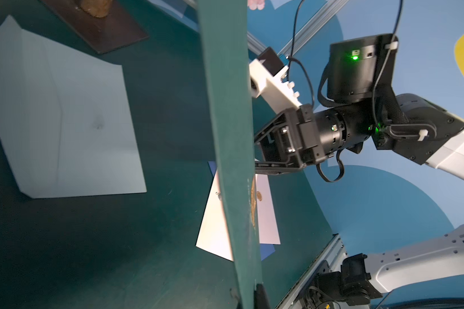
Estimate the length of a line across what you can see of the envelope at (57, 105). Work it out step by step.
True span ≈ 20.7 cm
Endpoints: (44, 37), (76, 196)
Apparent span = sqrt((76 - 44)^2 + (196 - 37)^2) = 162 px
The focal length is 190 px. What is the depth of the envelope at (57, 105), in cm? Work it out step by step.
Distance = focal length * true span / apparent span = 190 * 20.7 / 162 = 24.3 cm
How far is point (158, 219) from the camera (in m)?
0.272
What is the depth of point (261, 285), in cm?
9.5
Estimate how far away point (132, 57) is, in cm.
33.8
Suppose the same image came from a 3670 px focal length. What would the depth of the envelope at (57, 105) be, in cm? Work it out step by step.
Distance = focal length * true span / apparent span = 3670 * 20.7 / 162 = 468.9 cm
